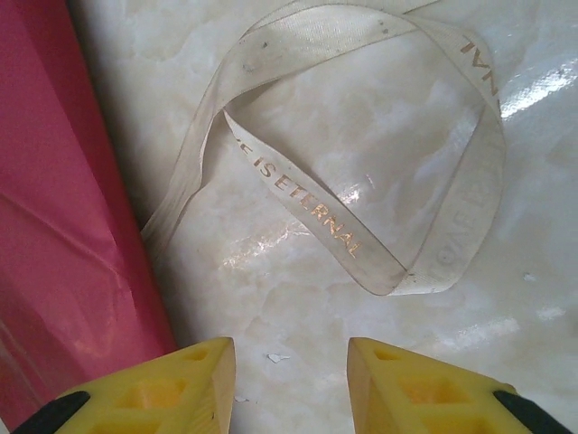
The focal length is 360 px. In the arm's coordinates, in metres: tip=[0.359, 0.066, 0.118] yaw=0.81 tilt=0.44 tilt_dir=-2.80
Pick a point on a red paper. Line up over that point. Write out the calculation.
Red paper: at (83, 316)
Going straight down, the gripper lands at: (369, 238)
Error right in the picture ≈ -0.176 m
Error up in the picture ≈ -0.062 m
Picture right, in the arm's axes = (cos(yaw), sin(yaw)) = (cos(0.81), sin(0.81)) = (0.689, 0.724)
Picture up, in the arm's axes = (-sin(yaw), cos(yaw)) = (-0.724, 0.689)
Move = error right × picture right + error up × picture up = -0.176 × (0.689, 0.724) + (-0.062) × (-0.724, 0.689) = (-0.076, -0.170) m
Target = tip + move = (0.359, 0.066) + (-0.076, -0.170) = (0.283, -0.104) m
Distance to move = √((-0.076)² + (-0.170)²) = 0.186 m
Lined up to begin with (within 0.02 m)? 0.186 ≥ 0.02, so no
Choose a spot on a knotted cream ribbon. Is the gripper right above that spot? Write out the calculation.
Knotted cream ribbon: at (305, 33)
Going straight down, the gripper lands at: (369, 238)
Error right in the picture ≈ -0.036 m
Error up in the picture ≈ 0.103 m
Picture right, in the arm's axes = (cos(yaw), sin(yaw)) = (cos(0.81), sin(0.81)) = (0.689, 0.724)
Picture up, in the arm's axes = (-sin(yaw), cos(yaw)) = (-0.724, 0.689)
Move = error right × picture right + error up × picture up = -0.036 × (0.689, 0.724) + 0.103 × (-0.724, 0.689) = (-0.099, 0.045) m
Target = tip + move = (0.359, 0.066) + (-0.099, 0.045) = (0.260, 0.111) m
Distance to move = √((-0.099)² + 0.045²) = 0.109 m
Lined up (within 0.02 m)? 0.109 ≥ 0.02, so no
